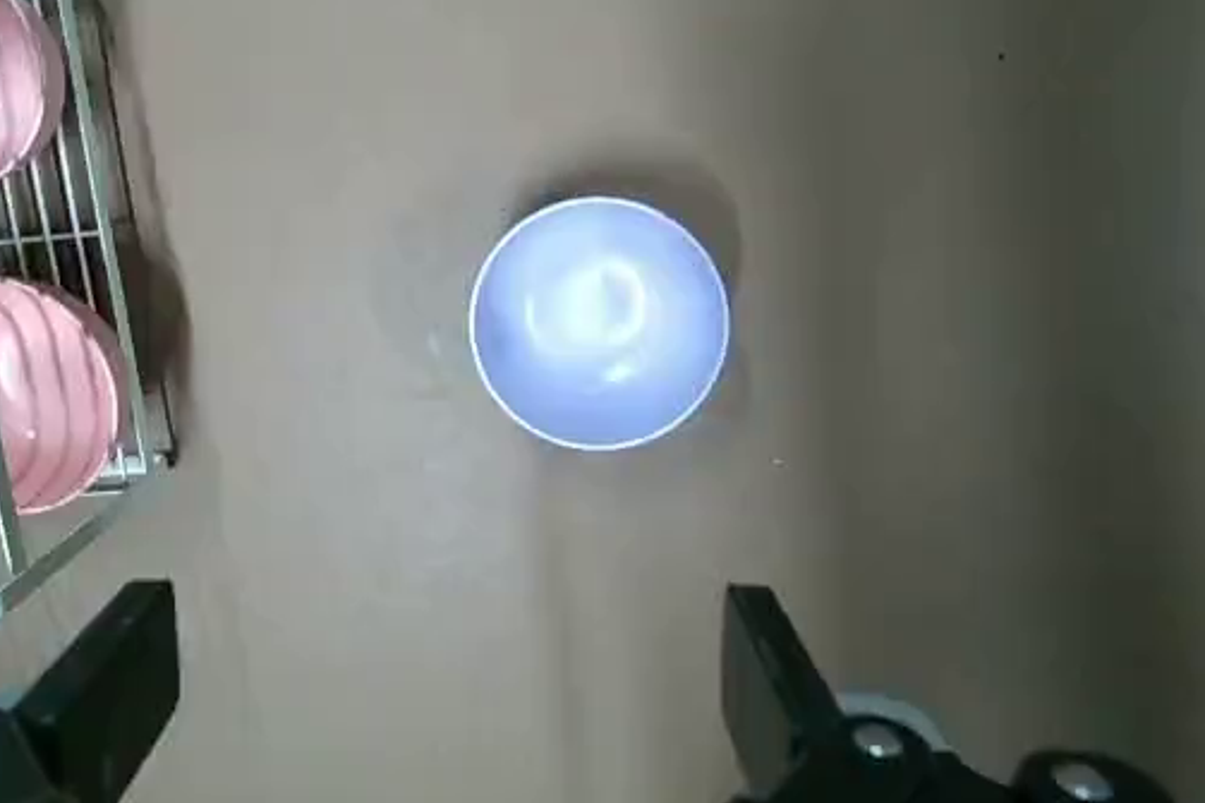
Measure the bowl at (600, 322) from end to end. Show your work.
Physical size ≈ 14.3 cm
Edge pixels: (470, 324), (729, 324)
Size in pixels = 729 − 470 = 259 px
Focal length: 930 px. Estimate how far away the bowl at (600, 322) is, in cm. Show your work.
Depth = focal length × physical size / size in pixels = 930 × 14.3 / 259 = 51.3 cm
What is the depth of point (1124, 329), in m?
0.52
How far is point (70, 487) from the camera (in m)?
0.52
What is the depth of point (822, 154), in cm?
51.4
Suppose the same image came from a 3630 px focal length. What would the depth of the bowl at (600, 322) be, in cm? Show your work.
Depth = focal length × physical size / size in pixels = 3630 × 14.3 / 259 = 200.4 cm
